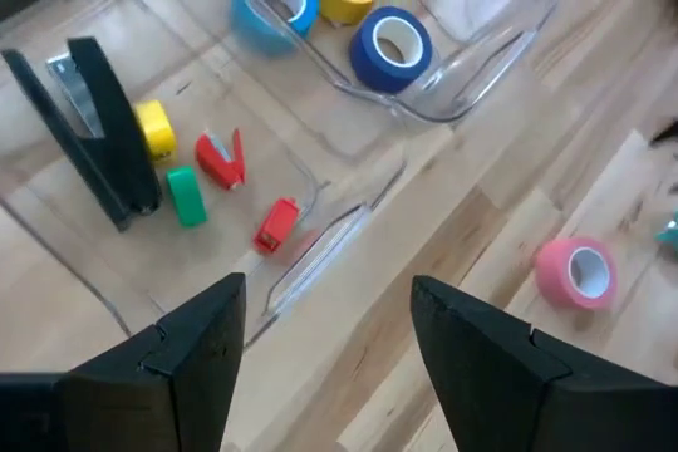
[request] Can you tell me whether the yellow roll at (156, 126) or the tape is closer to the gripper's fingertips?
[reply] The yellow roll
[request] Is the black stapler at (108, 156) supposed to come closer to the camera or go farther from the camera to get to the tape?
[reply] Farther
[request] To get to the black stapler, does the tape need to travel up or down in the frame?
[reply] Up
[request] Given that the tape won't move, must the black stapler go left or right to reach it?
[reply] Right
